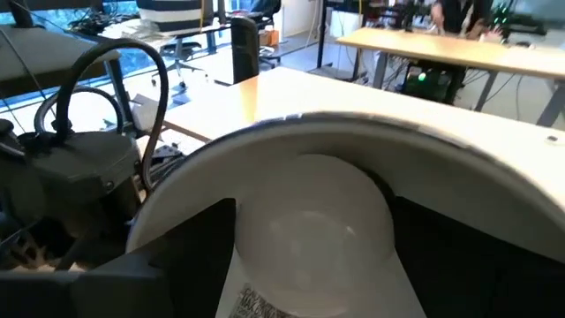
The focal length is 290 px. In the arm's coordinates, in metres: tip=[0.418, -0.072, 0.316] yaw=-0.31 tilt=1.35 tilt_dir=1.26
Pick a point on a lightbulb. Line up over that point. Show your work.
Lightbulb: at (314, 224)
Going straight down, the gripper lands at: (315, 210)
Error right in the picture ≈ -0.002 m
Error up in the picture ≈ -0.019 m
Picture right, in the arm's axes = (cos(yaw), sin(yaw)) = (cos(-0.31), sin(-0.31)) = (0.952, -0.305)
Picture up, in the arm's axes = (-sin(yaw), cos(yaw)) = (0.305, 0.952)
Move = error right × picture right + error up × picture up = -0.002 × (0.952, -0.305) + (-0.019) × (0.305, 0.952) = (-0.008, -0.017) m
Target = tip + move = (0.418, -0.072) + (-0.008, -0.017) = (0.410, -0.089) m
Distance to move = √((-0.008)² + (-0.017)²) = 0.019 m
Lined up before the move (within 0.02 m)? 0.019 < 0.02, so yes
